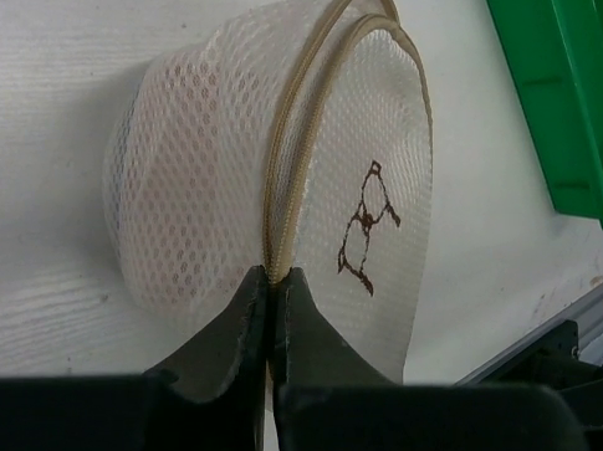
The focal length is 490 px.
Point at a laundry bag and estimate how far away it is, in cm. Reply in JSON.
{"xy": [271, 145], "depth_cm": 13.2}
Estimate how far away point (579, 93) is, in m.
0.431
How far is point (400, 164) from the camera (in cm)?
20.6
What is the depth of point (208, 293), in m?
0.154
